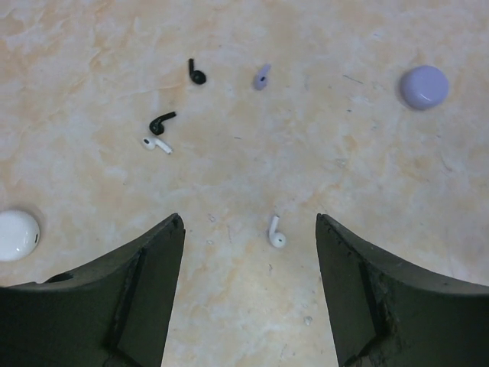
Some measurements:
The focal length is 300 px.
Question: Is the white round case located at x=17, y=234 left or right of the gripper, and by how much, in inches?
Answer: left 8.8 inches

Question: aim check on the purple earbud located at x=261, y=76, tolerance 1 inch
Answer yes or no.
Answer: no

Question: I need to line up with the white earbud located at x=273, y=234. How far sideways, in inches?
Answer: right 1.0 inches

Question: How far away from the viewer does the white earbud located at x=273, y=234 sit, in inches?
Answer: 12.2 inches

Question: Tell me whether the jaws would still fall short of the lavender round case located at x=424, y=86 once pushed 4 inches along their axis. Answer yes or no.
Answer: yes

